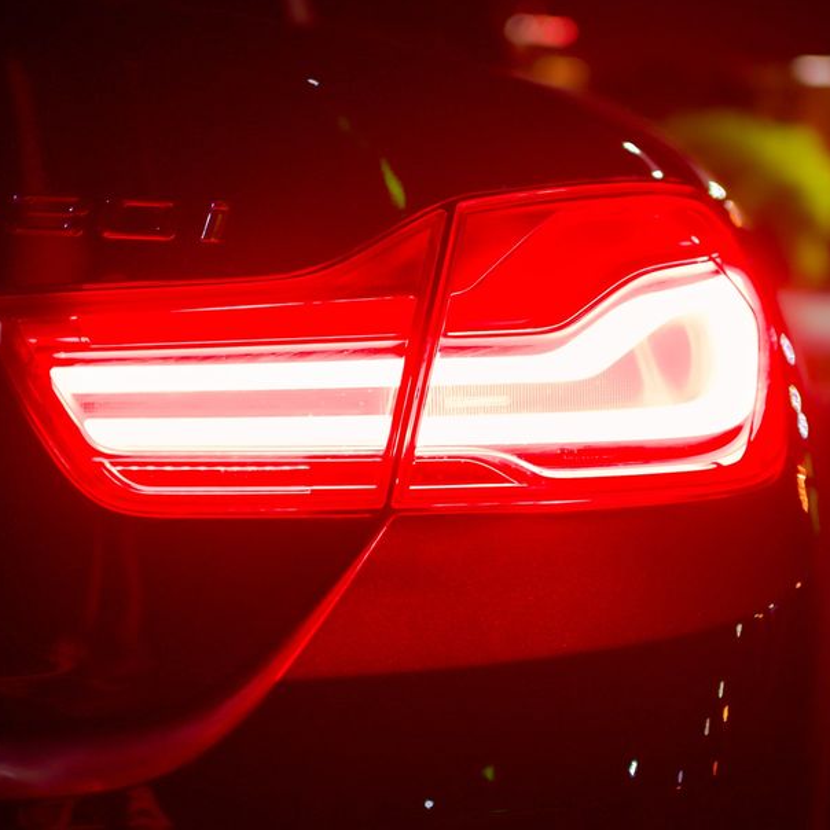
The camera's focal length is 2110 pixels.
Relative to the camera, point x=131, y=392 sits at a depth of 118 centimeters.
Measured from the camera, the led light strip near x=447, y=375 is 119 centimeters away.
The z-distance from the camera to the taillight housing near x=423, y=367 is 118 centimeters.
The camera is separated from point x=456, y=333 by 119 centimeters.
Point x=15, y=191 sits 119 centimeters from the camera.
